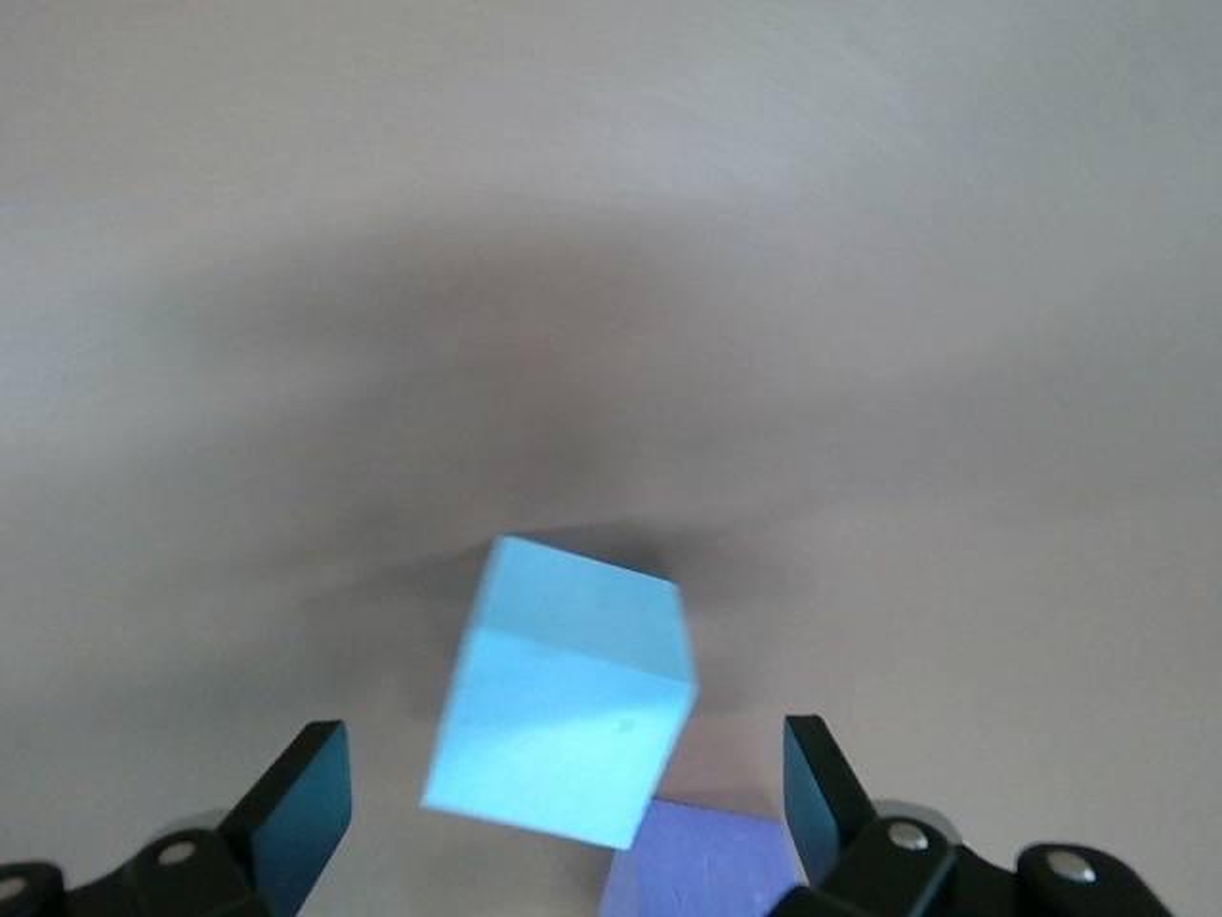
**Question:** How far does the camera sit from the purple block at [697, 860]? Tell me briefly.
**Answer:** The depth is 0.259 m.

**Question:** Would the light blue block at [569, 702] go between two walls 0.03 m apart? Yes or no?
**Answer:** No

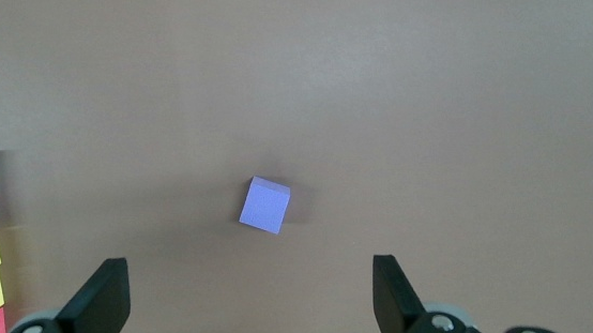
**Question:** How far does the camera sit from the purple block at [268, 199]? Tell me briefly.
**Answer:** The depth is 0.598 m.

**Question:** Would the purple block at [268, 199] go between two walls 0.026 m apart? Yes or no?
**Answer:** No

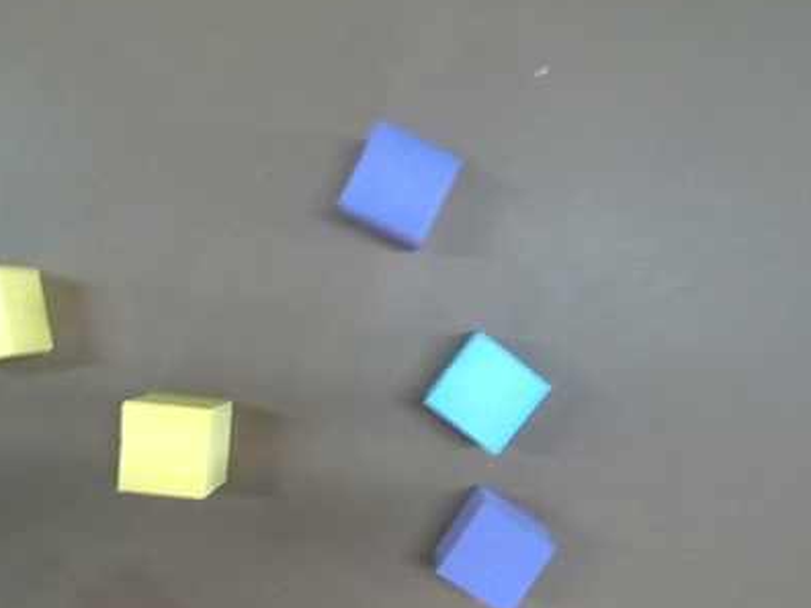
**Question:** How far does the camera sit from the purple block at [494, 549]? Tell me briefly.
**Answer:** The depth is 0.545 m.

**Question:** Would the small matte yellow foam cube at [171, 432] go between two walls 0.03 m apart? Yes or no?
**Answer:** No

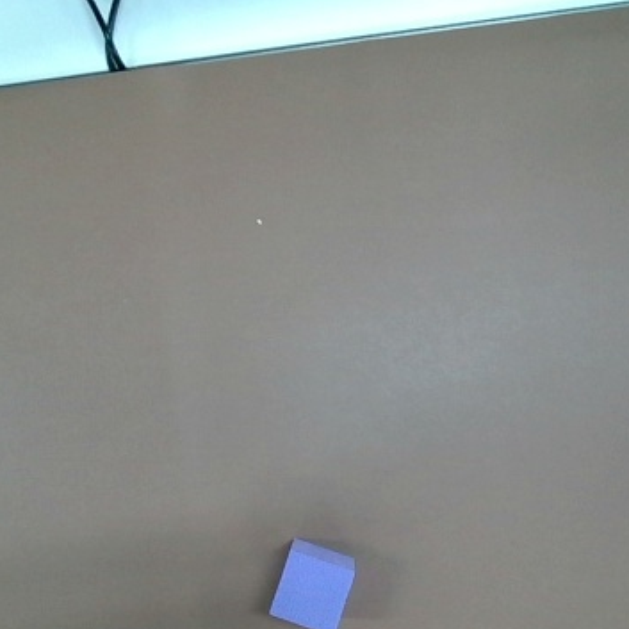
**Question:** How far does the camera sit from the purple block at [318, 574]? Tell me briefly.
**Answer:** The depth is 0.596 m.

